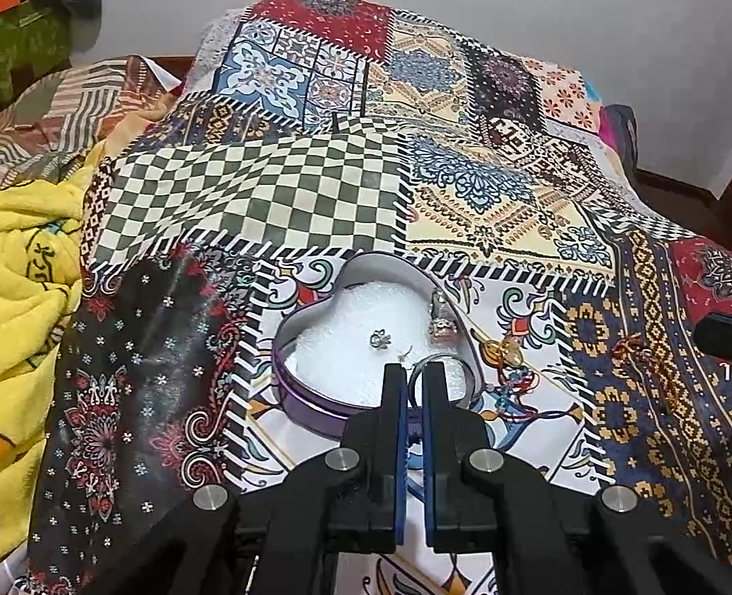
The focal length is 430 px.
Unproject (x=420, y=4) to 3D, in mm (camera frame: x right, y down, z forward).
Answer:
(158, -982, 1177)

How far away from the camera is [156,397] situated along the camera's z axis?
0.685 feet

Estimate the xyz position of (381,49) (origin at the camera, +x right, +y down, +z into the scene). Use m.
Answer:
(0.016, -0.410, 0.622)

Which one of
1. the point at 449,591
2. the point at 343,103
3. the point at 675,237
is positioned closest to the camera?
the point at 449,591

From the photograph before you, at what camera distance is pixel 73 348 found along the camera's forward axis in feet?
0.833

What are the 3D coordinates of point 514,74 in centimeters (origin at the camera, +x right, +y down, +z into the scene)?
(26.1, -40.3, 65.9)

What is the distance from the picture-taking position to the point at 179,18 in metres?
1.168

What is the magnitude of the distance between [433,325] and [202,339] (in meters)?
0.131

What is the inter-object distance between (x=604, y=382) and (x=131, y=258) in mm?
335

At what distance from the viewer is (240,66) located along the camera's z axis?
47.7 cm

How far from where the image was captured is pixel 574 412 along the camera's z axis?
22.6cm

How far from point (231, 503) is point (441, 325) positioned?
0.543 ft

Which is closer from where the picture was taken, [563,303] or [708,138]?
[563,303]

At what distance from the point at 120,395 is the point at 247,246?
123mm

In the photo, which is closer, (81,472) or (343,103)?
(81,472)

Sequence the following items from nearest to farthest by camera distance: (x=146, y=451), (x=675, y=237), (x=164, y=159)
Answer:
(x=146, y=451)
(x=164, y=159)
(x=675, y=237)

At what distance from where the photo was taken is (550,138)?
62.4 centimetres

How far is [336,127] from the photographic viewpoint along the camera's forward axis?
0.495m

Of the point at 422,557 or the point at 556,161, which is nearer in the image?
the point at 422,557

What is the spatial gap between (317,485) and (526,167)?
0.583 metres

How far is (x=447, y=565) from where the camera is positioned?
15.6 centimetres

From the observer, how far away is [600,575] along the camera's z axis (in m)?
0.052

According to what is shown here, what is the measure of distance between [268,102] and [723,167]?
2332 millimetres
